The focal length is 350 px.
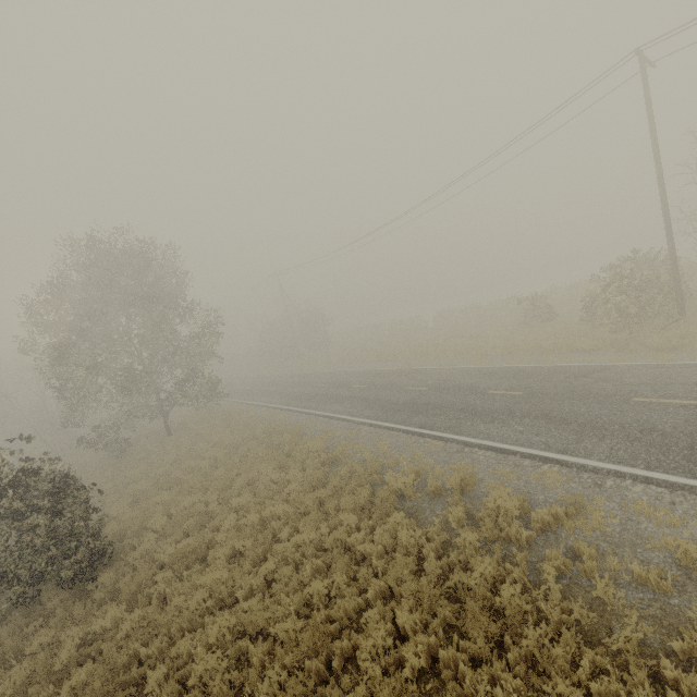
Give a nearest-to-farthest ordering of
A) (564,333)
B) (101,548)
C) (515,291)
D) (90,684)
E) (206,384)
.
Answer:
1. (90,684)
2. (101,548)
3. (564,333)
4. (206,384)
5. (515,291)

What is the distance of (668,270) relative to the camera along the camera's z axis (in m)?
18.2

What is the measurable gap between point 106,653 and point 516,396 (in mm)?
14065

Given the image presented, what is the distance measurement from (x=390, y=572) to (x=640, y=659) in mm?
3910

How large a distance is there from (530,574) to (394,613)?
268 cm

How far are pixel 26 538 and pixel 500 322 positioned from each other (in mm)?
29145

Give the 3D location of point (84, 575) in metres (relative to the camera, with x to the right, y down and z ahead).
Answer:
(-7.78, 6.69, 10.27)

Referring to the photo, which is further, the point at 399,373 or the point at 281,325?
the point at 281,325

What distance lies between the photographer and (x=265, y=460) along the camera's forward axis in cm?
1503

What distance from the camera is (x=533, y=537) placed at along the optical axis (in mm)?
7117

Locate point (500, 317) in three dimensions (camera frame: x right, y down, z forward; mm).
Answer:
(13160, -2689, 30188)

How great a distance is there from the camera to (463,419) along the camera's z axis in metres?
13.1

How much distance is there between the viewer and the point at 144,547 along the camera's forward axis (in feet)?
35.3

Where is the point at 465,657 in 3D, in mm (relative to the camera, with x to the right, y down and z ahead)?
(1758, 4637, 5234)

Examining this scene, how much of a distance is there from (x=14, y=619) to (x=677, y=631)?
602 inches

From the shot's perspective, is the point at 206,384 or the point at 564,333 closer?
the point at 564,333

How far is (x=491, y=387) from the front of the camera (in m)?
15.3

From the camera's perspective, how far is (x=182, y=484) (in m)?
14.9

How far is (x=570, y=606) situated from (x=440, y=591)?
230cm

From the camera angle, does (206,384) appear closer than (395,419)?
No

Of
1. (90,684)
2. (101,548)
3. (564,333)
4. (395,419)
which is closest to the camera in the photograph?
(90,684)

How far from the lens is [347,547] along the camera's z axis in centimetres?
891
